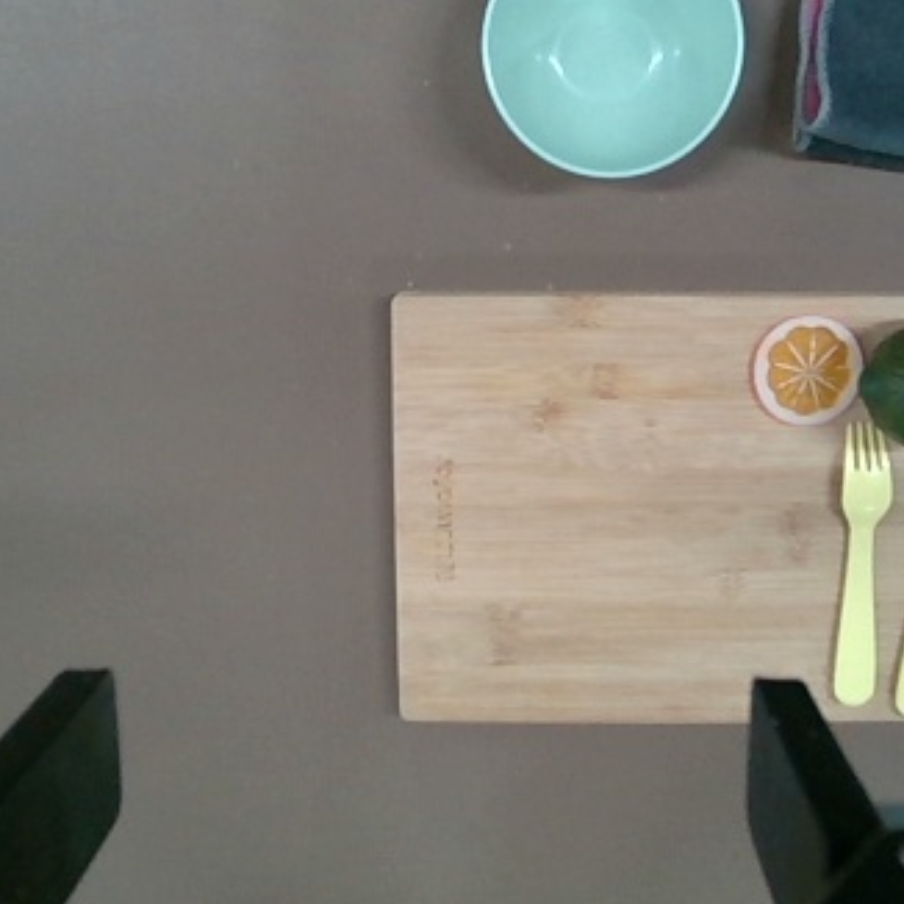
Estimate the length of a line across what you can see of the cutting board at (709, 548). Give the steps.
True size ≈ 23.9 cm
Edges: (709, 298), (709, 722)
Size in the image = 722 - 298 = 424 px
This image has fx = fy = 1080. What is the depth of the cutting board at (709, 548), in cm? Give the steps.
Depth = focal length · true size / size in the image = 1080 · 23.9 / 424 = 60.9 cm
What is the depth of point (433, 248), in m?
0.565
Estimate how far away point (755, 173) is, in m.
0.556
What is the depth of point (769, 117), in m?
0.552
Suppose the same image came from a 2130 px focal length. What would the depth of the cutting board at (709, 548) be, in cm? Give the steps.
Depth = focal length · true size / size in the image = 2130 · 23.9 / 424 = 120.1 cm
